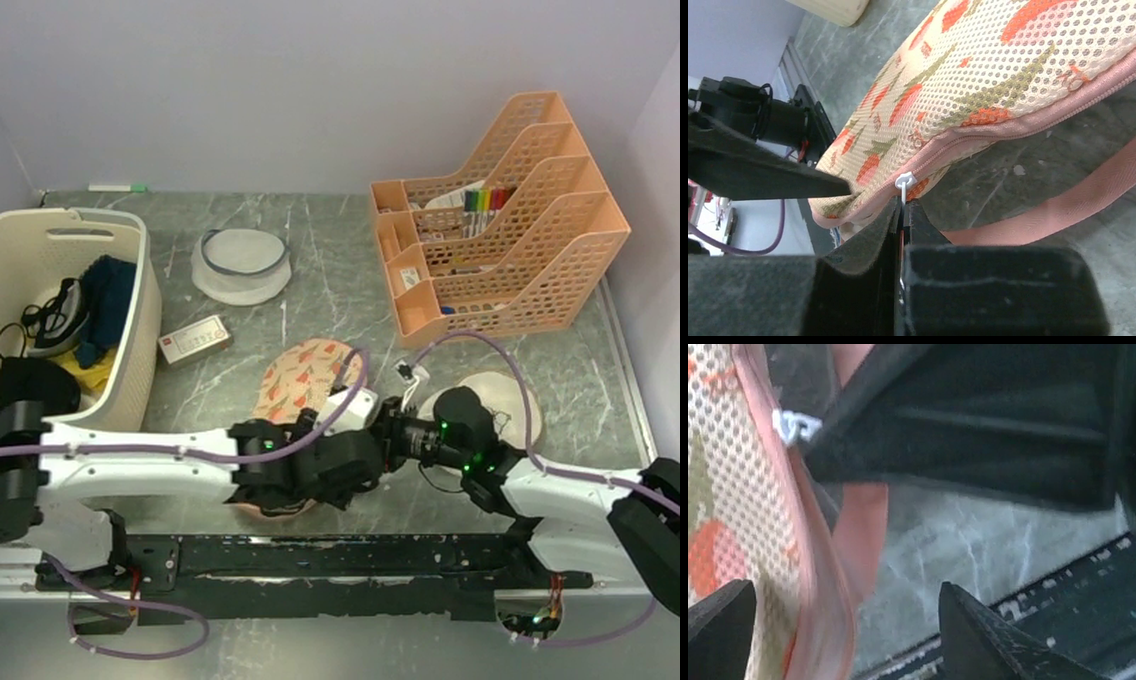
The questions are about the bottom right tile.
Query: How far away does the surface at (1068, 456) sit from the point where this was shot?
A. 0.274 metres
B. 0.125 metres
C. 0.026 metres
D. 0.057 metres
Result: B.
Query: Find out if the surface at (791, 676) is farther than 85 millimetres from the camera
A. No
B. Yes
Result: B.
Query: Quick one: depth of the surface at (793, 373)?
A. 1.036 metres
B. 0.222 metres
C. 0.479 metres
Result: B.
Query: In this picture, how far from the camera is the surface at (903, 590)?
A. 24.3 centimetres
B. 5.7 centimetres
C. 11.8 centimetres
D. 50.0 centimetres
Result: A.
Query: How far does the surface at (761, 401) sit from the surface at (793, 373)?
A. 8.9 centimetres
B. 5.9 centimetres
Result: A.
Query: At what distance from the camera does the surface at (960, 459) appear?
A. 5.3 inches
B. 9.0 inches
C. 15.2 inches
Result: A.
